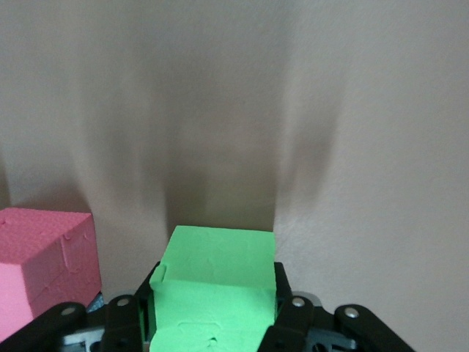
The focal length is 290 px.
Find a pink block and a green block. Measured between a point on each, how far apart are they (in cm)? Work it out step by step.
Pink block: pixel (49, 268), depth ≈ 14.9 cm
Green block: pixel (212, 282), depth ≈ 12.7 cm
Difference across the image ≈ 8.8 cm
Depth difference = 14.9 - 12.7 = 2.2 cm
Distance = sqrt(difference across the image^2 + depth difference^2) = sqrt(8.8^2 + 2.2^2) = 9.1 cm
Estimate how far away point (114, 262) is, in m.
0.20
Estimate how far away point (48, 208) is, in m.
0.19
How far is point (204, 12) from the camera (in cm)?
14.6
